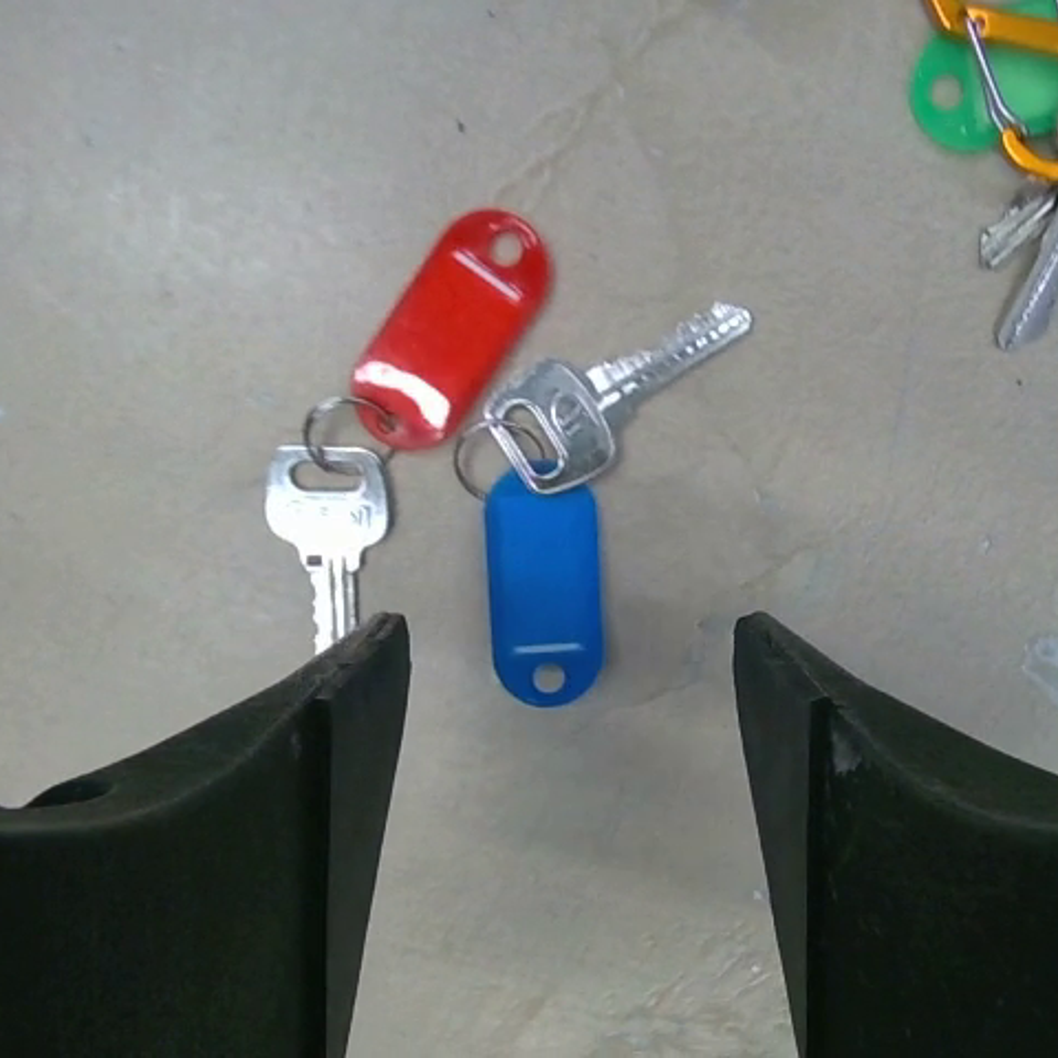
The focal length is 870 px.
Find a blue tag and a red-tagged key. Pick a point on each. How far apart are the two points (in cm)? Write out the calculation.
Blue tag: at (541, 538), depth ≈ 16.9 cm
Red-tagged key: at (481, 285), depth ≈ 16.0 cm
Gap across the image ≈ 4.8 cm
Depth gap = 16.9 - 16.0 = 0.9 cm
Distance = √(gap across the image² + depth gap²) = √(4.8² + 0.9²) = 4.9 cm
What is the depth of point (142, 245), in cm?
16.2
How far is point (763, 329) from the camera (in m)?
0.164
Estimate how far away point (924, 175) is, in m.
0.156
